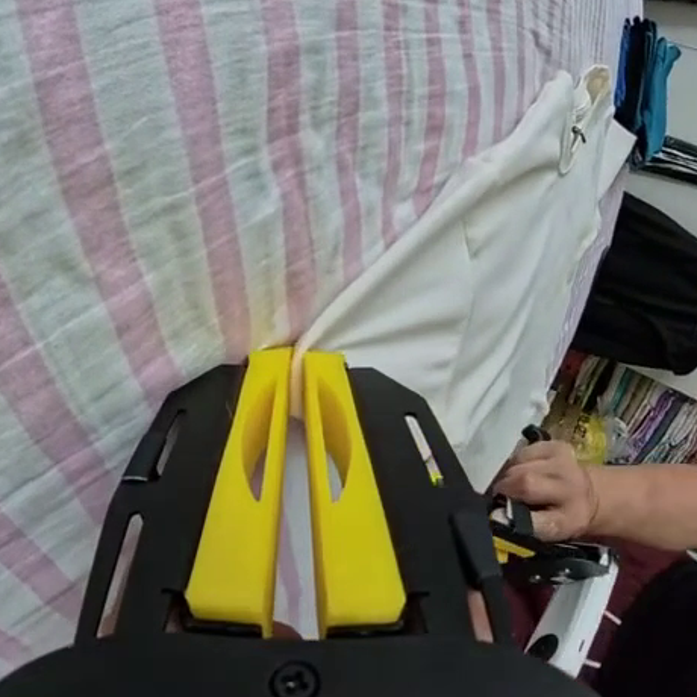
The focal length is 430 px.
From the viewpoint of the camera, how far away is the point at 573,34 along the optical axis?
0.42m

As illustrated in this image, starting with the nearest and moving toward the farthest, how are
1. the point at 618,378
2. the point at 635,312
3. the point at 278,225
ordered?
the point at 278,225
the point at 635,312
the point at 618,378

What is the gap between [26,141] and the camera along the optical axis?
0.290 feet

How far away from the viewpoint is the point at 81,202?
11.0 centimetres

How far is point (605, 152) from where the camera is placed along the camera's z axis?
0.76 m

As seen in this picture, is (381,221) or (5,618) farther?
(381,221)

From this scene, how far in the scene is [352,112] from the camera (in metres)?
0.20

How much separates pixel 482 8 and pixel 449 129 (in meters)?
0.11

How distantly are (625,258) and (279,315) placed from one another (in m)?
2.38

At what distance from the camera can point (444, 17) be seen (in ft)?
0.74

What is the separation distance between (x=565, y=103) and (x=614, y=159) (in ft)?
1.58

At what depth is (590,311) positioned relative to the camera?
2.26 m

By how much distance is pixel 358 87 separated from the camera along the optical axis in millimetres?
195

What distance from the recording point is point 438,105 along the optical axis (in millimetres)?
257

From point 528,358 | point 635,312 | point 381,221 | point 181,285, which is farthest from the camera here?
point 635,312

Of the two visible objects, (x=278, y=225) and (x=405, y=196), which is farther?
(x=405, y=196)

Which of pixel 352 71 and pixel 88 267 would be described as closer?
pixel 88 267

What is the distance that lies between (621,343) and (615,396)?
69.5 centimetres

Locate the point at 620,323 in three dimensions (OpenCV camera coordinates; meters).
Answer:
(1.557, -0.143, 2.194)

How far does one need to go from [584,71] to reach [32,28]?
27.41 inches

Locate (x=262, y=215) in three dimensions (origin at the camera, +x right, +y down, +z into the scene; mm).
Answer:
(-36, -58, 177)

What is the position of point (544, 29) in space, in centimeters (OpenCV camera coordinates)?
(21.0, -31.6, 34.1)

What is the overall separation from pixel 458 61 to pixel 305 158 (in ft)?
0.53
